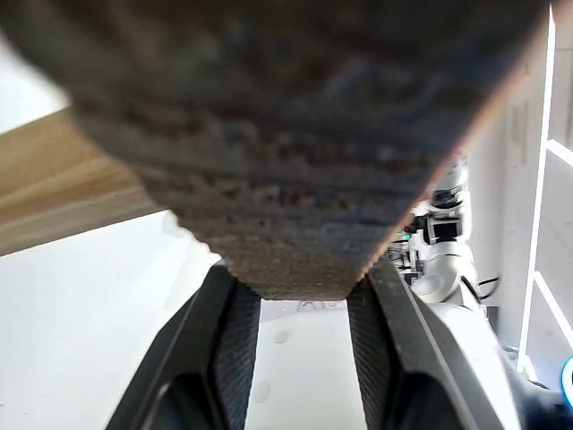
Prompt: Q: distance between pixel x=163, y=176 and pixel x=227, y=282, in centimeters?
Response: 3.3 cm

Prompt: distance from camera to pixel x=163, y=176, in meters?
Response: 0.042 m

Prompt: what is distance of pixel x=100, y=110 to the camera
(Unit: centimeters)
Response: 3.3 cm

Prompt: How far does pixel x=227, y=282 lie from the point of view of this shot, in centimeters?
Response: 6.8 cm

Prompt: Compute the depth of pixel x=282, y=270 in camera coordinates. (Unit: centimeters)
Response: 6.5 cm

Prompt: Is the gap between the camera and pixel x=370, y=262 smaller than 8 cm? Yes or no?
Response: Yes

